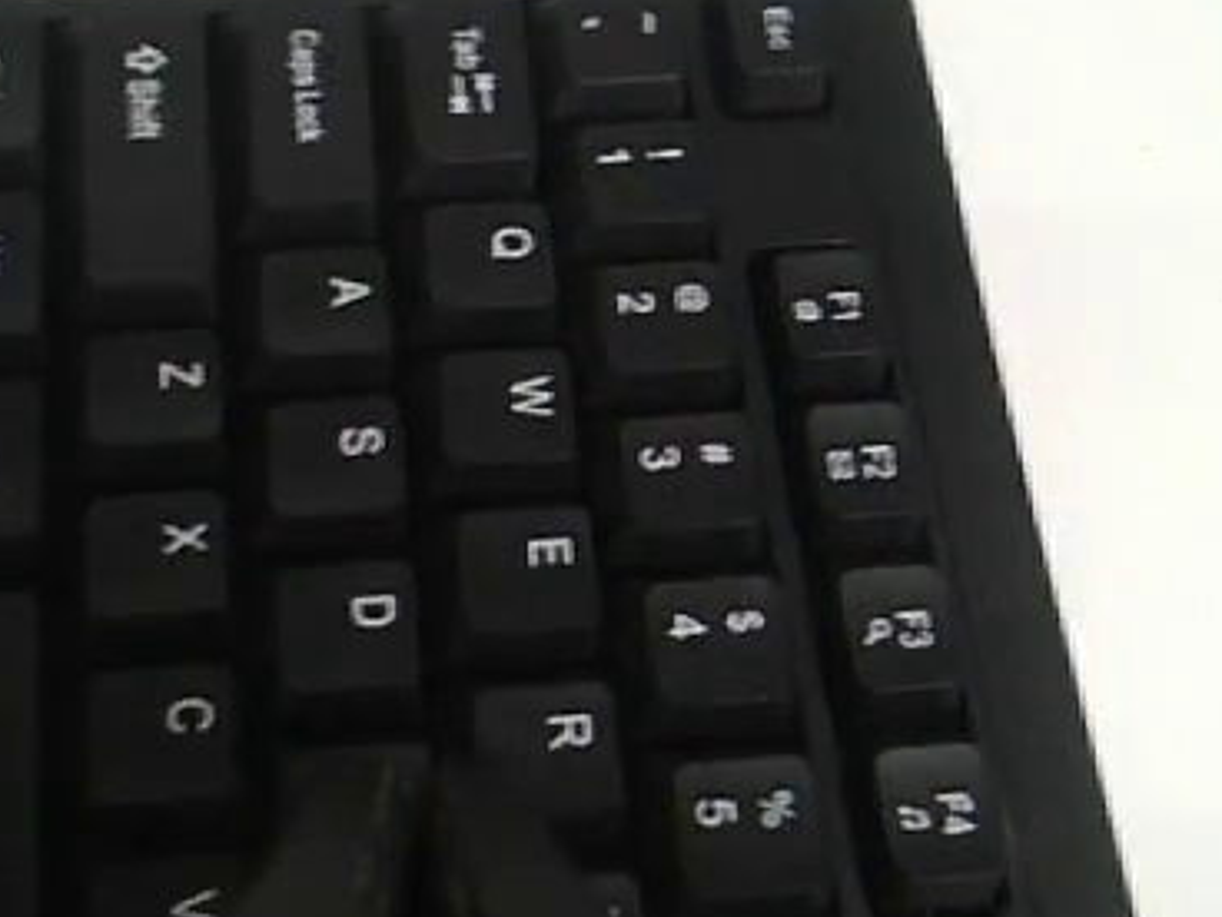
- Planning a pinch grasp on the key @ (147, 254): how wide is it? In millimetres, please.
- Around 14 mm.
